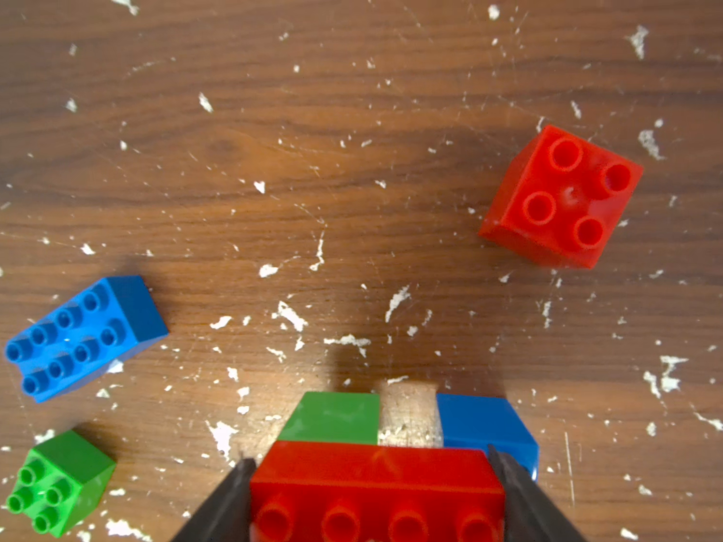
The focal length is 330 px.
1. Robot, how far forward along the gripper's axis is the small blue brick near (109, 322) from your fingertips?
Around 6.0 cm.
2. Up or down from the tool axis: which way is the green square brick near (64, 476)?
Down.
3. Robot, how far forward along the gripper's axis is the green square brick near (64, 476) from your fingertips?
Around 3.9 cm.
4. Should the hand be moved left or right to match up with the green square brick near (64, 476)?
Left.
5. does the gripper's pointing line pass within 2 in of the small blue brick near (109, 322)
No.
